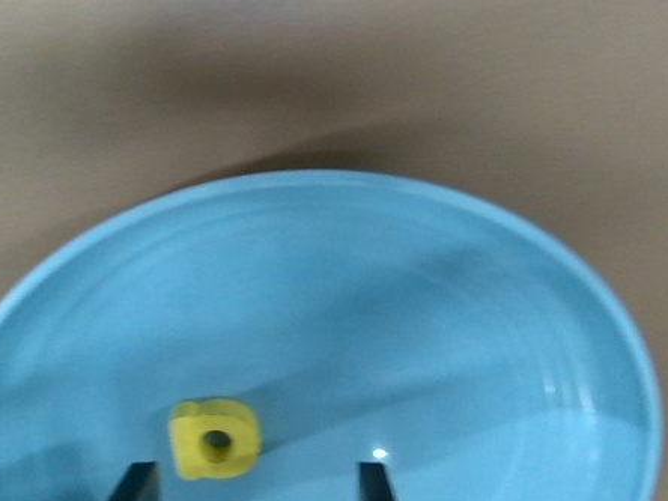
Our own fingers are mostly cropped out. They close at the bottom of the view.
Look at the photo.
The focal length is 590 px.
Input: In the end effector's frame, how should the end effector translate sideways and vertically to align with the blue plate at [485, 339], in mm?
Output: Go 65 millimeters to the right and 43 millimeters up.
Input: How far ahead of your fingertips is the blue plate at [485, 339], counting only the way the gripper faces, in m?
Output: Estimated 0.005 meters.
